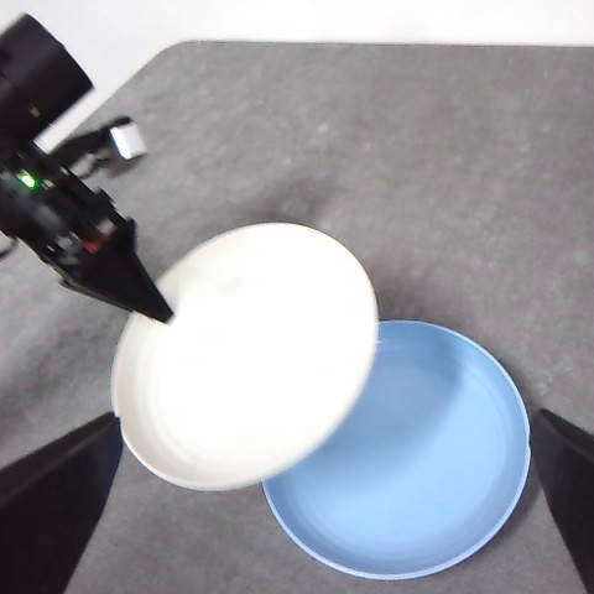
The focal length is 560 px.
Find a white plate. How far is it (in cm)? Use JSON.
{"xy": [232, 390], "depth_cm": 39.6}
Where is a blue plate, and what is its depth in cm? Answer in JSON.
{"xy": [416, 482], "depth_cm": 40.7}
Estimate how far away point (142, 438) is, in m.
0.380
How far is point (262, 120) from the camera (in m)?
0.768
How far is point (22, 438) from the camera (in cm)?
52.2
